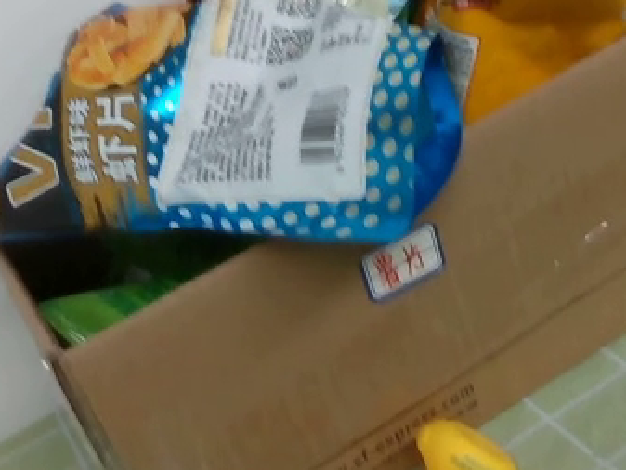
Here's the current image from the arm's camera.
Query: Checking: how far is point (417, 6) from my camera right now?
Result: around 55.8 centimeters
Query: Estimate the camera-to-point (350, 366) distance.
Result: around 49.2 centimeters
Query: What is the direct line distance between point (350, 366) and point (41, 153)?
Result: around 16.8 centimeters
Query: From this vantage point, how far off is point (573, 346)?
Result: around 55.9 centimeters
